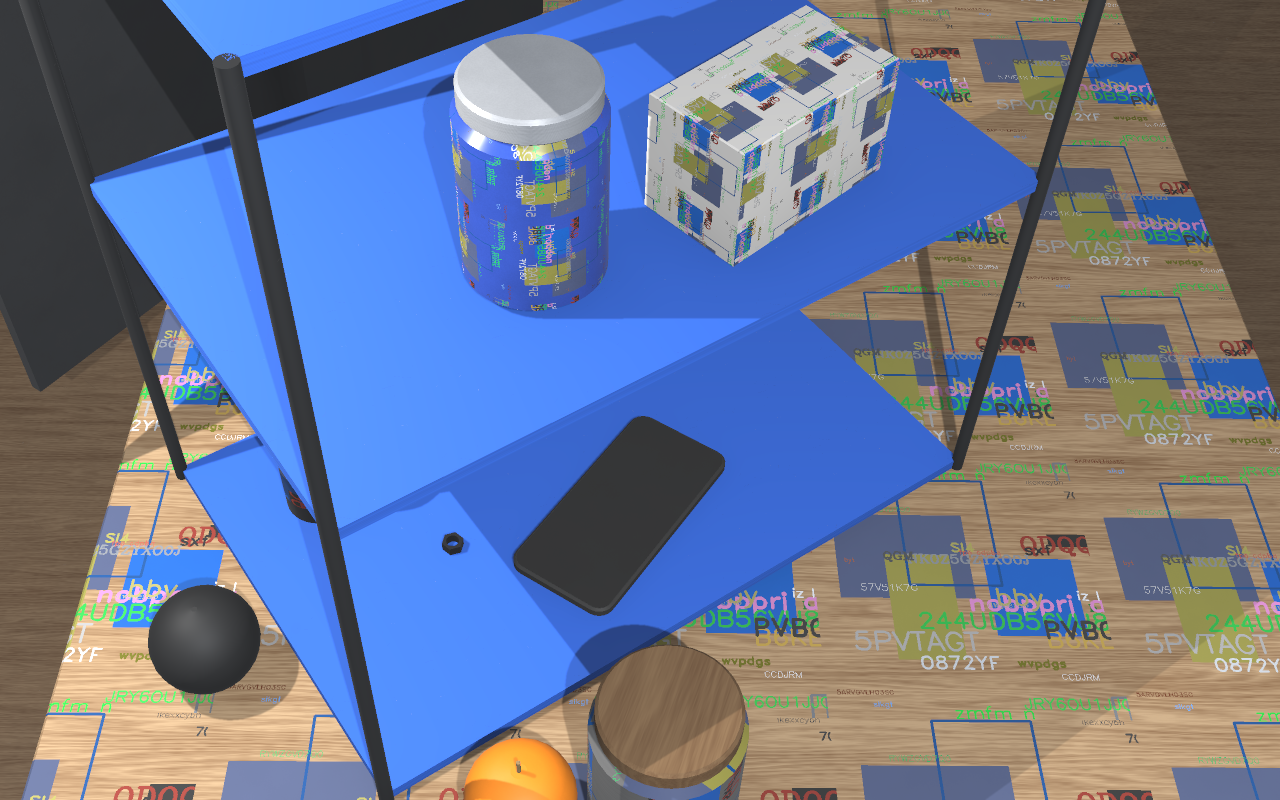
Q: How far is the jar at (532, 170) from me, looking through this camera? Reply in plain English.
A: About 69 cm from the camera.
Q: please estimate depth for the box at (768, 132)
Reply in plain English.
A: Close to 75 cm.
Q: Please tell me the depth of pixel (849, 372) as seen from the camera. Reply in plain English.
A: Around 110 cm.
Q: Say the depth of the ball at (204, 639). Reply in plain English.
A: Looks like 87 cm.
Q: From where this photo was taken, how far away is pixel (907, 205)? Reply in plain English.
A: Around 84 cm.
Q: Tell me how far it is between the ball at (204, 639) and the jar at (532, 170). Reply in plain English.
A: I get 37 cm.
